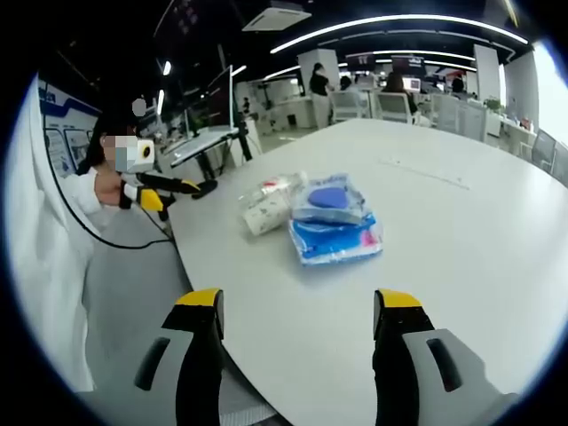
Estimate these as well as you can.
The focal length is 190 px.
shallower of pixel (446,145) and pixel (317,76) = pixel (446,145)
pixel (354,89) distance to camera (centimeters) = 243.6
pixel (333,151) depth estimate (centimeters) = 64.7
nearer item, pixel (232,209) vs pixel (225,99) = pixel (232,209)
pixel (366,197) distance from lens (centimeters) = 38.4
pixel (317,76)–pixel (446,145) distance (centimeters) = 317.0
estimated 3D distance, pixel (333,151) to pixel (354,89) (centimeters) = 256.5
